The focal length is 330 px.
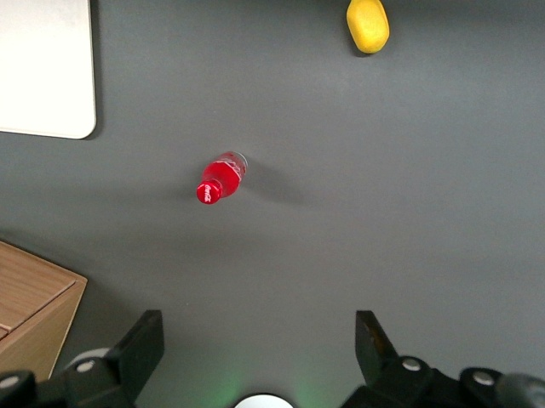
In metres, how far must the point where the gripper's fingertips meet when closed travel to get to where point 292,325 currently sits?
0.53

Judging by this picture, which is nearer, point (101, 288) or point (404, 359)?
point (404, 359)

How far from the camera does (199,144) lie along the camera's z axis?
0.55 metres

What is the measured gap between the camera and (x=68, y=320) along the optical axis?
617 millimetres

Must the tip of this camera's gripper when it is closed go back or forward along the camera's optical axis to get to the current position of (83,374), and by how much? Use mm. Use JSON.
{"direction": "back", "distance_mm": 60}

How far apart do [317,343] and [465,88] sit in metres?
0.54

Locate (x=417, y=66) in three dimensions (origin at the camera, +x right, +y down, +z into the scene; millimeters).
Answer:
(222, -218, 514)

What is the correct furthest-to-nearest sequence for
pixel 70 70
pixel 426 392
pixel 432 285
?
pixel 432 285, pixel 70 70, pixel 426 392

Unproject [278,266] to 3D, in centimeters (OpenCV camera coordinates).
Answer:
(0.3, 11.7, 61.5)

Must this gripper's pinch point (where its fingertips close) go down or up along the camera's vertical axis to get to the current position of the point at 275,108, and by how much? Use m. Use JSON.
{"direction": "up", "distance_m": 0.210}

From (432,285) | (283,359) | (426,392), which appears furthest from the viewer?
(283,359)

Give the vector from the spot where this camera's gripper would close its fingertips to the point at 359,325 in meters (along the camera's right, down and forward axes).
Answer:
(0.042, -0.006, -0.026)

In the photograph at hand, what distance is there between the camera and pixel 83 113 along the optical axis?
53.7 centimetres

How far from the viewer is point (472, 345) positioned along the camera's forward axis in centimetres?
66.1

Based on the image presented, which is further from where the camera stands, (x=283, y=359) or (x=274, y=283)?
(x=283, y=359)

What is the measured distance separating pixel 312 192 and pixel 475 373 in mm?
488

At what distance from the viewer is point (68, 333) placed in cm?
66.3

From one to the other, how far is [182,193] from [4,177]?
1.032ft

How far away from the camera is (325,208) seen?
1.908 feet

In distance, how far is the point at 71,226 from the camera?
59.6 cm

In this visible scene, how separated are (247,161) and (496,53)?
1.403 ft

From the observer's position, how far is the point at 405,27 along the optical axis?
49.8 cm

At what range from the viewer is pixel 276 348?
0.67 metres

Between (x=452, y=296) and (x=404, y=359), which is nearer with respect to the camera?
(x=404, y=359)

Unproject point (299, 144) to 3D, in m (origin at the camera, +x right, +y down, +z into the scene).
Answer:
(0.038, -0.100, 0.550)

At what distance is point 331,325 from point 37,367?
21.45 inches

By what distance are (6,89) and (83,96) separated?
125 mm
